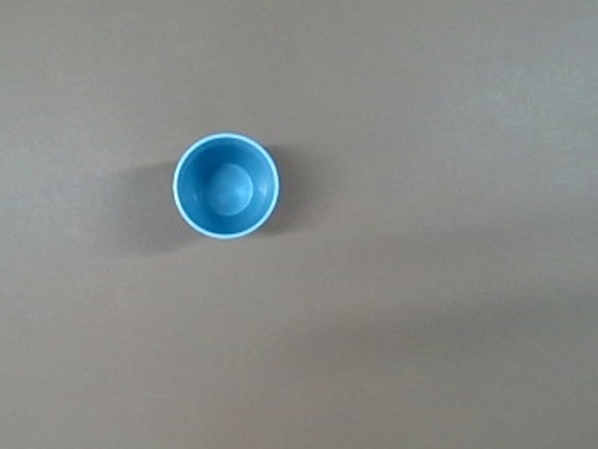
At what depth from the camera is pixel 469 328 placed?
62.8 centimetres

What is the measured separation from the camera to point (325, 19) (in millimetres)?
609

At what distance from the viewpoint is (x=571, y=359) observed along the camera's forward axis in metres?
0.640

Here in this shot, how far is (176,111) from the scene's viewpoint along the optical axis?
1.949 ft

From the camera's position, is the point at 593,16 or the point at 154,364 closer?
the point at 154,364

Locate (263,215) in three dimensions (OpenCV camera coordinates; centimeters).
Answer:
(-2.9, -0.6, 54.1)

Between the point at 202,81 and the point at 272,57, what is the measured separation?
0.066 meters

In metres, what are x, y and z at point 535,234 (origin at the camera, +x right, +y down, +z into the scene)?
(0.215, 0.011, 0.634)

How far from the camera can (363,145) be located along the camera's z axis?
2.015 feet

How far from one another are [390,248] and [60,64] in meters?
0.339

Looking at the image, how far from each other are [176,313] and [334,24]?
0.293 m

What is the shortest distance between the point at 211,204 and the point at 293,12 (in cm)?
18.3

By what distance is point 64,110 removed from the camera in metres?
0.582

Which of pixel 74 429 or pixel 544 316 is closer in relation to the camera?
pixel 74 429

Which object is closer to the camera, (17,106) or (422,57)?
(17,106)

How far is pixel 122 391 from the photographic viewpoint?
1.940 feet

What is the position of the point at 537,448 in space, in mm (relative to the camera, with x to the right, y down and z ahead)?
(226, 214, 638)

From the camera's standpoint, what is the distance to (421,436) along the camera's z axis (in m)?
0.625

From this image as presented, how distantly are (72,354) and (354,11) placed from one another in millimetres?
400

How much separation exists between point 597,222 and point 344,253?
235mm

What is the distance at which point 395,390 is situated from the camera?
24.46 inches
